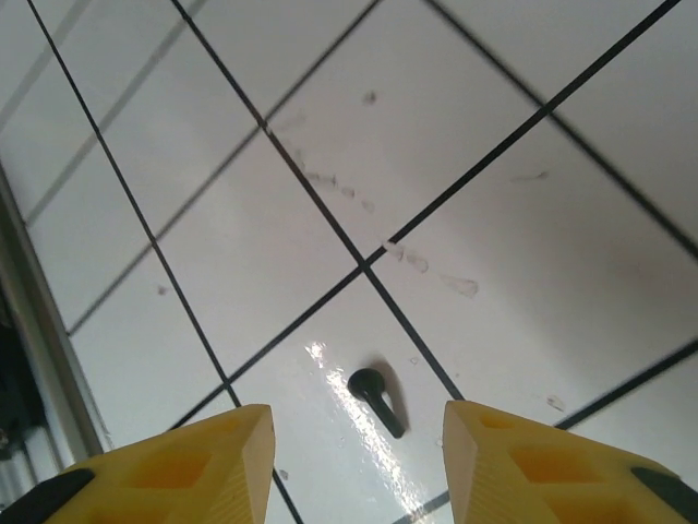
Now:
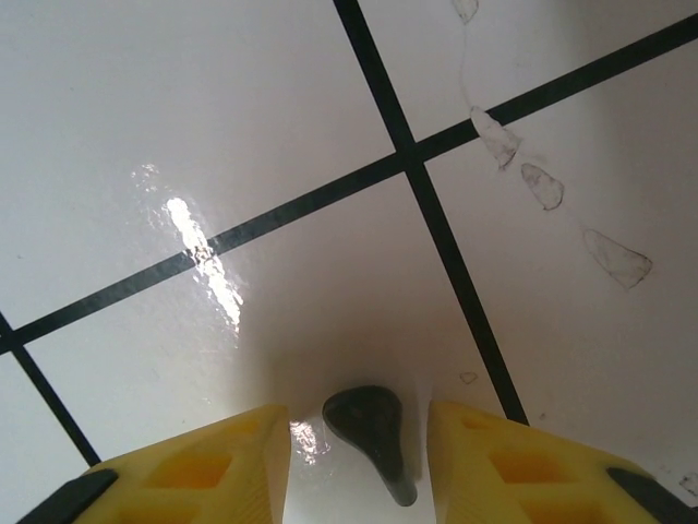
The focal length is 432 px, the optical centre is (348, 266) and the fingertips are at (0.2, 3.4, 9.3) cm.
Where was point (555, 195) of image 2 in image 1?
[424, 265]
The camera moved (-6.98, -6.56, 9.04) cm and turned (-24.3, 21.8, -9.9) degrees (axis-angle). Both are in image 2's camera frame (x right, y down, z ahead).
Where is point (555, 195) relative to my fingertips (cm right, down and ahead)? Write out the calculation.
Same point in image 1: (424, 265)
Lens distortion: small
Without the rotation = (424, 265) rotated by (24.3, -21.8, 9.9) degrees = (272, 67)
Shift in x = 272 - 555 = -283 px
Pixels from centre = 272 - 348 = -76 px
Depth = (focal length · move right - pixels from centre · move ahead) / shift = (432 · (-6.98) - (-76) · 9.04) / (-283) = (-3015.36 - (-687.04)) / (-283) = -2328.32 / (-283) = 8.2 cm
Right of the camera = (x - centre x) · depth / focal length = (555 - 348) · 8.2 / 432 = 3.9 cm
Down from the camera = (y - centre y) · depth / focal length = (195 - 266) · 8.2 / 432 = -1.3 cm
From the fingertips = (right, down, depth) - fingertips = (3.9, -1.3, 8.2) - (0.2, 3.4, 9.3) = (3.7, -4.7, -1.1) cm
Between the fingers? no
